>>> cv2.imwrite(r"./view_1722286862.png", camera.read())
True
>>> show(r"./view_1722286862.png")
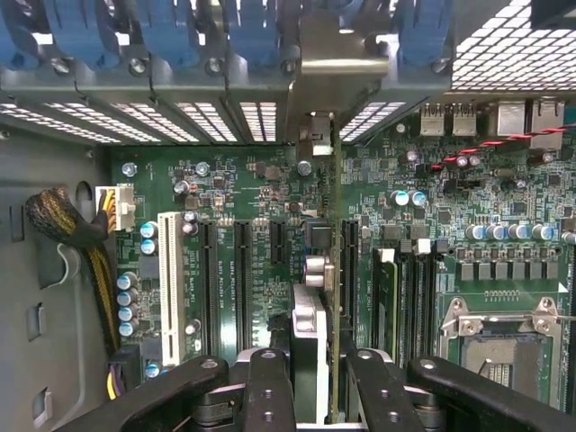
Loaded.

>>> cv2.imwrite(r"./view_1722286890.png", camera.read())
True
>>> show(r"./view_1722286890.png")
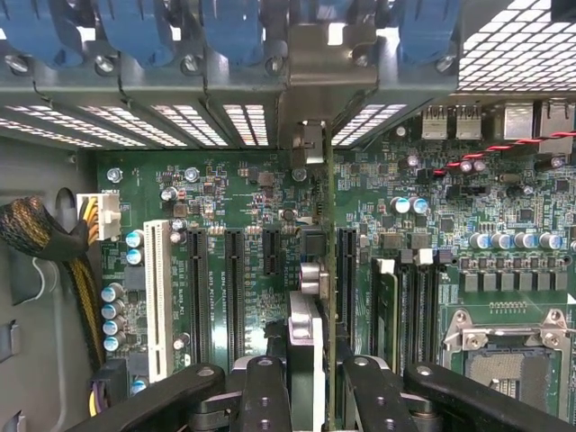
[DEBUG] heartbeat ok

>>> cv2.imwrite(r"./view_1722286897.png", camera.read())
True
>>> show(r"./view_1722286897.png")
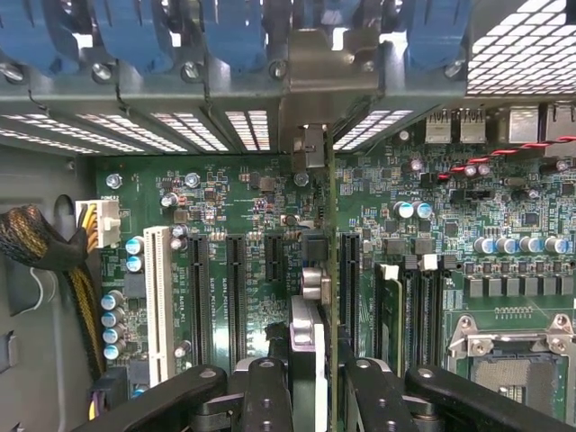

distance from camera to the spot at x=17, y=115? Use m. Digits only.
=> 0.095
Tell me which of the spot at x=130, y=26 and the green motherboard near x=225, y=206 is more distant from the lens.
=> green motherboard near x=225, y=206
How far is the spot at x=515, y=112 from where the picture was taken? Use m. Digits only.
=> 0.165
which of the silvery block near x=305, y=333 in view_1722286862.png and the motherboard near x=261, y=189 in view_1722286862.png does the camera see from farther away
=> motherboard
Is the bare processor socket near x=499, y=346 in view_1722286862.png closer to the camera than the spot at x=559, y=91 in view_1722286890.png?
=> No
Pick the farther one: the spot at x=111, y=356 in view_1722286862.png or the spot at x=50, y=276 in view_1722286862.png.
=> spot at x=111, y=356 in view_1722286862.png
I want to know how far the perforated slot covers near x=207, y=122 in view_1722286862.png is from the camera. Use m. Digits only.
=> 0.142
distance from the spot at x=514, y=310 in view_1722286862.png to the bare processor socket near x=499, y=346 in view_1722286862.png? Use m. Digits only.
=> 0.024
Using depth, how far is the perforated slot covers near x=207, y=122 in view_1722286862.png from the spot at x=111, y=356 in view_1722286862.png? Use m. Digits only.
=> 0.142
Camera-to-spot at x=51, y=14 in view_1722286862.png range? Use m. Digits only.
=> 0.079
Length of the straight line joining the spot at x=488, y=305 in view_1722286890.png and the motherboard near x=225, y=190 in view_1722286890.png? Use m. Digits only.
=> 0.164
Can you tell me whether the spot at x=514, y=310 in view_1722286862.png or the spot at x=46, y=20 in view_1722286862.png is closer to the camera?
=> spot at x=46, y=20 in view_1722286862.png
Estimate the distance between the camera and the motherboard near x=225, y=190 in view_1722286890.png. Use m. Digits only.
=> 0.195
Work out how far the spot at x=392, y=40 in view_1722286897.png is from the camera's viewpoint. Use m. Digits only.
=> 0.081
